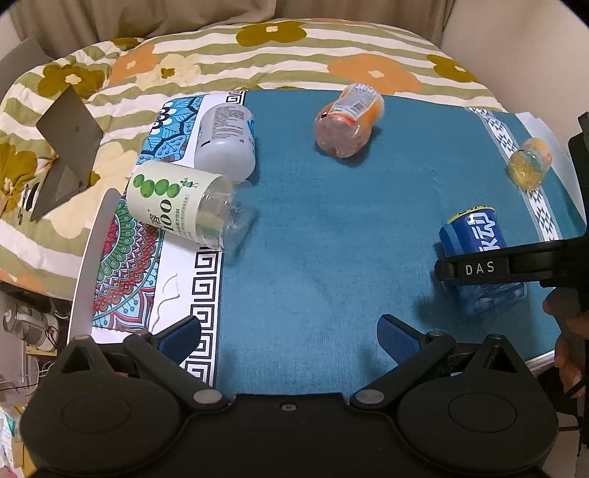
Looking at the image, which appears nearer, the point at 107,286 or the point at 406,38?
the point at 107,286

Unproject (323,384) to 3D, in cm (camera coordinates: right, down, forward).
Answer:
(2.7, 10.0, 19.4)

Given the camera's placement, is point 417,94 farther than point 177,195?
Yes

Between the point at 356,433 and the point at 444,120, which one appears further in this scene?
the point at 444,120

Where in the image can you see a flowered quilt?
(258, 52)

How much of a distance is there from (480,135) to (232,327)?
0.434 m

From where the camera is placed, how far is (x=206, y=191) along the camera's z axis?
0.197 meters

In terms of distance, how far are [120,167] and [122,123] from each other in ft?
0.707

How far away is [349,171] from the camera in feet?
0.914

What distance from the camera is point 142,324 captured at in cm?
21.3

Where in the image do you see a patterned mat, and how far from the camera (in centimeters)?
[129, 250], 24.0 centimeters

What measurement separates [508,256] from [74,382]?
0.212 m

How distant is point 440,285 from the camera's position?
22.6cm

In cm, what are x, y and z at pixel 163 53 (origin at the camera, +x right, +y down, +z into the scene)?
(-48.6, -78.5, 76.6)

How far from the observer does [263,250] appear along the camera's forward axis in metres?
0.243

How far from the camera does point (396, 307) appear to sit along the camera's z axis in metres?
0.219

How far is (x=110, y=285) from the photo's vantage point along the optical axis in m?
0.218

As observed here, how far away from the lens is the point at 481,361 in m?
0.069

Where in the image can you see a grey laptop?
(63, 147)

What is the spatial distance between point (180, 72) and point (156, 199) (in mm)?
812
